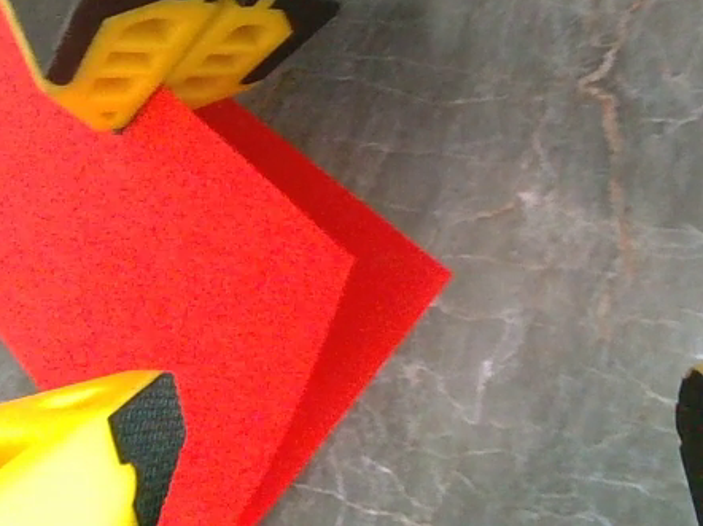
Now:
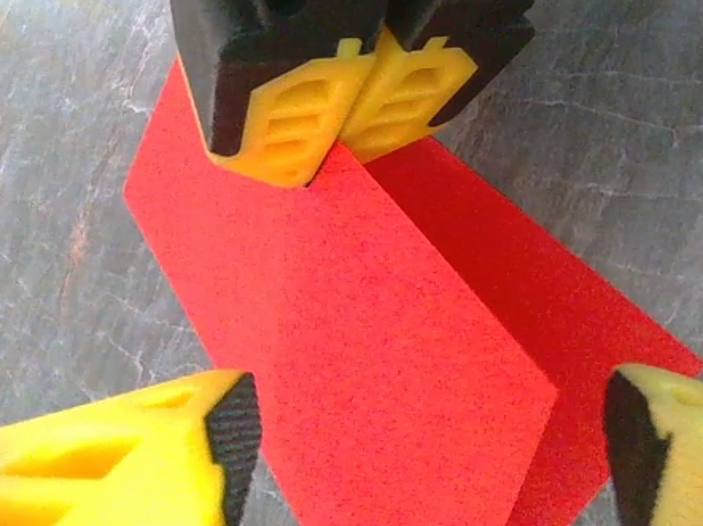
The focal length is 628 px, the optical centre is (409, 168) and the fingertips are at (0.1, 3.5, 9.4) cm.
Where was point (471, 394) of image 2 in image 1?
[282, 285]
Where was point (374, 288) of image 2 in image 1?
[189, 224]
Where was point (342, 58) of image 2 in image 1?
[190, 2]
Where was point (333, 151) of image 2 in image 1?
[155, 96]
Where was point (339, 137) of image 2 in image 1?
[164, 82]
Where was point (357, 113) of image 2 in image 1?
[185, 59]
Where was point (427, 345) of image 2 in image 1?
[242, 264]
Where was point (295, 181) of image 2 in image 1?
[108, 125]
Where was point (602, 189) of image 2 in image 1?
[380, 147]
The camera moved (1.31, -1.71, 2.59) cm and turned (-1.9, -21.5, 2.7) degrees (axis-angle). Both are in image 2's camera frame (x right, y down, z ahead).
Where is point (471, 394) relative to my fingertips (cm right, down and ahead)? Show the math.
Match in image 1: (282, 285)
Lens distortion: small
Without the rotation = (282, 285) rotated by (1.9, 21.5, -2.7) degrees = (526, 263)
Shift in y = 263 - 394 = -131 px
Pixels from centre = 263 - 168 = 95 px
Depth = (focal length * move down - pixels from centre * move ahead) / shift = (628 * (-1.71) - 95 * 2.59) / (-131) = (-1073.88 - 246.05) / (-131) = -1319.93 / (-131) = 10.1 cm
Right of the camera = (x - centre x) * depth / focal length = (471 - 409) * 10.1 / 628 = 1.0 cm
Down from the camera = (y - centre y) * depth / focal length = (394 - 168) * 10.1 / 628 = 3.6 cm
From the fingertips = (right, down, depth) - fingertips = (1.0, 3.6, 10.1) - (0.1, 3.5, 9.4) = (0.9, 0.1, 0.7) cm
Between the fingers? maybe
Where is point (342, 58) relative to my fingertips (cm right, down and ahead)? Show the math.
Match in image 1: (190, 2)
Lens distortion: small
Without the rotation = (190, 2) rotated by (1.9, 21.5, -2.7) degrees = (426, -6)
Shift in x = 426 - 342 = 84 px
Pixels from centre = 426 - 409 = 17 px
Depth = (focal length * move right - pixels from centre * move ahead) / shift = (628 * 1.31 - 17 * 2.59) / 84 = (822.68 - 44.03) / 84 = 778.65 / 84 = 9.3 cm
Right of the camera = (x - centre x) * depth / focal length = (342 - 409) * 9.3 / 628 = -1.0 cm
Down from the camera = (y - centre y) * depth / focal length = (58 - 168) * 9.3 / 628 = -1.6 cm
From the fingertips = (right, down, depth) - fingertips = (-1.0, -1.6, 9.3) - (0.1, 3.5, 9.4) = (-1.1, -5.1, -0.1) cm
Between the fingers? no
